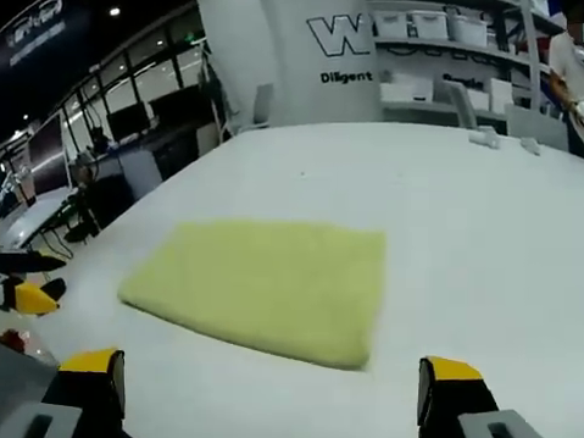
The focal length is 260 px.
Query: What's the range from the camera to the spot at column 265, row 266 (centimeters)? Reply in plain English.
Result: The range from the camera to the spot at column 265, row 266 is 34.8 cm.
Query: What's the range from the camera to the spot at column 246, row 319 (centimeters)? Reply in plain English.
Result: The range from the camera to the spot at column 246, row 319 is 27.4 cm.
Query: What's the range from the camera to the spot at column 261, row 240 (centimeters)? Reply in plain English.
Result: The range from the camera to the spot at column 261, row 240 is 40.2 cm.
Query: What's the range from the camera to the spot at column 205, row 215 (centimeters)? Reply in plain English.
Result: The range from the camera to the spot at column 205, row 215 is 51.4 cm.
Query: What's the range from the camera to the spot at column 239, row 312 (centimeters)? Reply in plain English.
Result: The range from the camera to the spot at column 239, row 312 is 28.3 cm.
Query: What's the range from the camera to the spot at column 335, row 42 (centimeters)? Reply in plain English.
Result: The range from the camera to the spot at column 335, row 42 is 216.2 cm.
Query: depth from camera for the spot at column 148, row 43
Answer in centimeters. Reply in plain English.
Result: Relative to the camera, the spot at column 148, row 43 sits at a depth of 289.2 cm.
